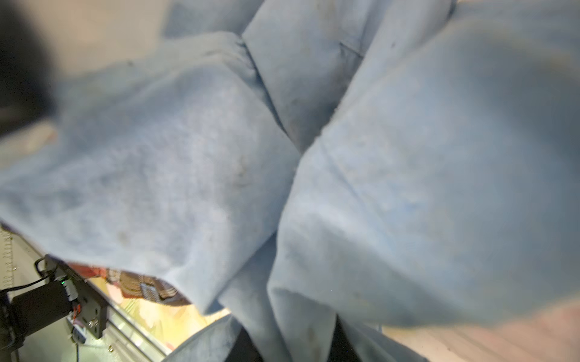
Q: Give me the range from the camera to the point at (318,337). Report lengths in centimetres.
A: 6.3
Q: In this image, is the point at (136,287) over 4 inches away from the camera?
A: yes
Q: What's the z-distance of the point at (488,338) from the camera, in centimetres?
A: 13.9
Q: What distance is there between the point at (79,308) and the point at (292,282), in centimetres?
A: 50.3
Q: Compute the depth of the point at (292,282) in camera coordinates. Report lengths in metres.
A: 0.073
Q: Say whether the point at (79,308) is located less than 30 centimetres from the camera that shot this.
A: no
